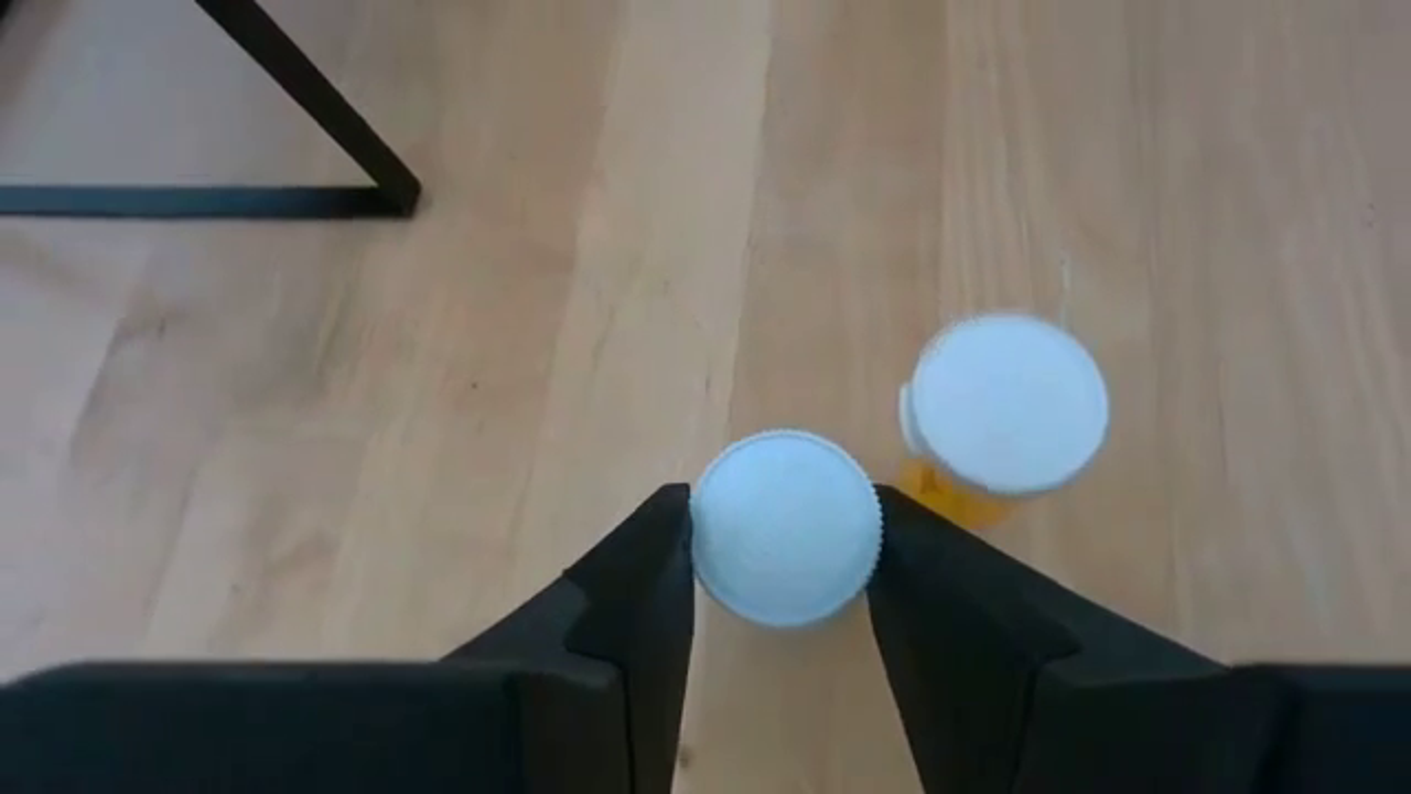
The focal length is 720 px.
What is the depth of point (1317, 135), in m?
0.166
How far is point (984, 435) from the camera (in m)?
0.095
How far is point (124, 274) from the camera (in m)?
0.216
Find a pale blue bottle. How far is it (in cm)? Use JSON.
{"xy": [785, 526], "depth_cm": 9.1}
